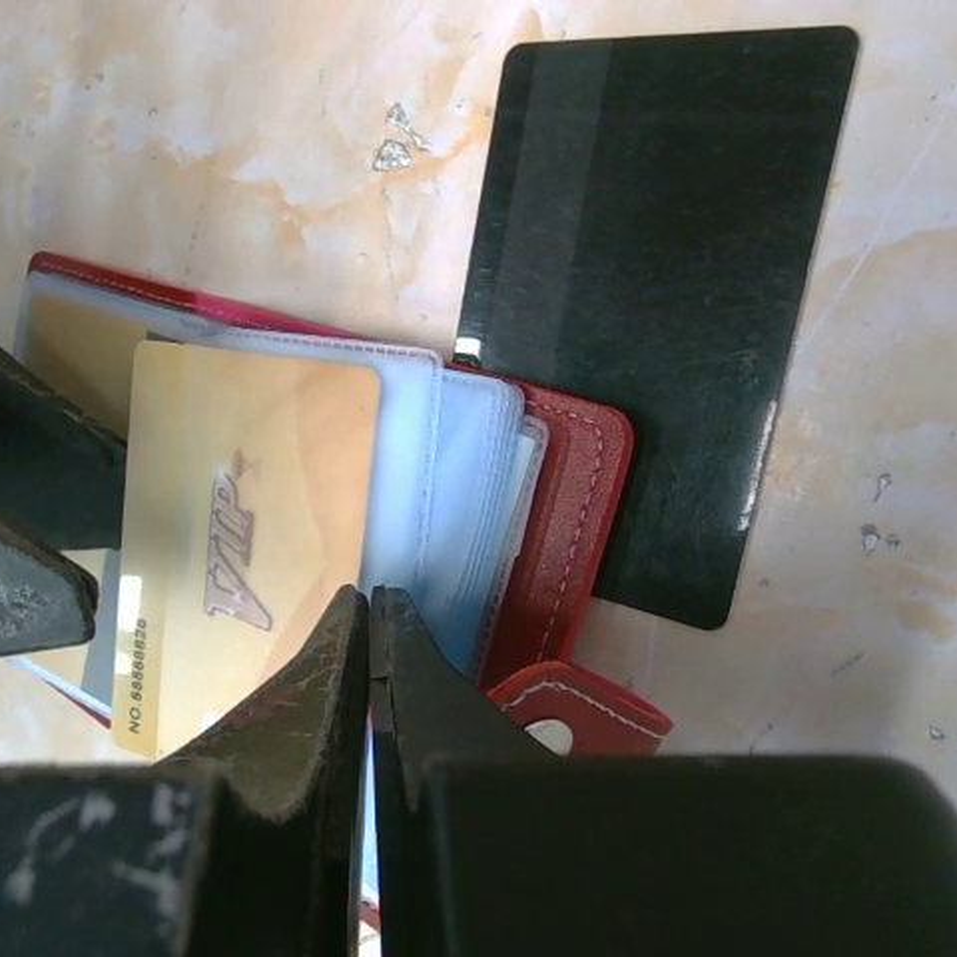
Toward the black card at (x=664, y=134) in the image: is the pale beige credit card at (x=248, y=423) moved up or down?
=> up
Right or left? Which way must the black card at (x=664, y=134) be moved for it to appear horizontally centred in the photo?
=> left
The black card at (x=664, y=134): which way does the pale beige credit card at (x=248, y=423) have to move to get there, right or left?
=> right
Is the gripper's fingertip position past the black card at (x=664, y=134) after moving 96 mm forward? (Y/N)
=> Y
